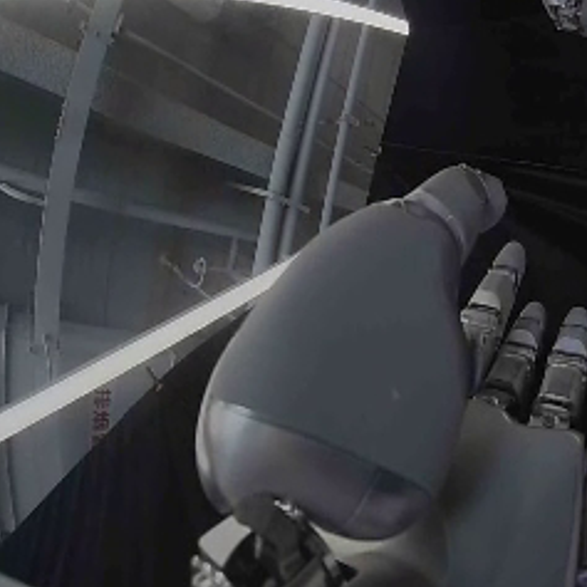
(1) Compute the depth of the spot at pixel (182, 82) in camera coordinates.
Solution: About 6.9 feet.
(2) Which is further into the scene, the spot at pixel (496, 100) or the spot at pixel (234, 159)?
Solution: The spot at pixel (234, 159).
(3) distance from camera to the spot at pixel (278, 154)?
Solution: About 7.3 feet.
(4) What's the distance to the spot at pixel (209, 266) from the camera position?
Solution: About 8.8 feet.
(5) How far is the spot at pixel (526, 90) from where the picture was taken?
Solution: About 3.2 feet.
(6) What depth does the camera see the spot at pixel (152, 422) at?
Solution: About 3.1 feet.
